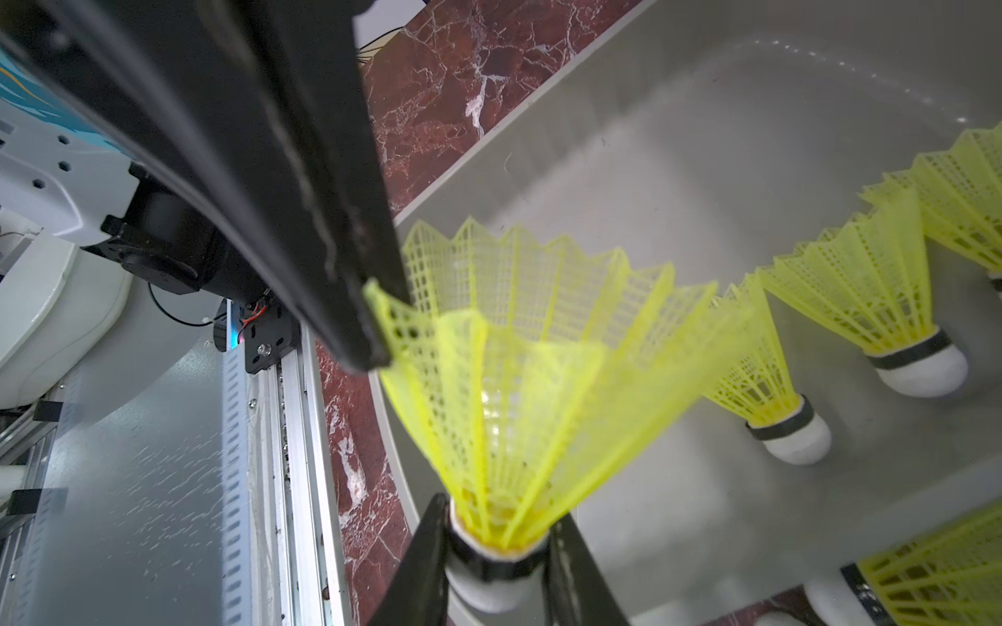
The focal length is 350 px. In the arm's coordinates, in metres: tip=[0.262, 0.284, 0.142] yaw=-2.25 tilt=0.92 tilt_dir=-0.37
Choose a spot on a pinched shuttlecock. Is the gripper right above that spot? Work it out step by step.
Pinched shuttlecock: at (854, 279)
Spot straight below the gripper: (494, 509)
Offset right in the image ≈ 0.130 m
Offset up in the image ≈ 0.078 m
Image right, in the arm's axes = (cos(yaw), sin(yaw)) = (cos(-2.25), sin(-2.25)) = (-0.628, -0.778)
Image up, in the arm's axes = (-sin(yaw), cos(yaw)) = (0.778, -0.628)
Move = offset right × image right + offset up × image up = 0.130 × (-0.628, -0.778) + 0.078 × (0.778, -0.628) = (-0.021, -0.150) m
Goal = tip + move = (0.262, 0.284) + (-0.021, -0.150) = (0.241, 0.134) m
Length of the move = √((-0.021)² + (-0.150)²) = 0.151 m
Lined up (within 0.02 m)? 0.151 ≥ 0.02, so no
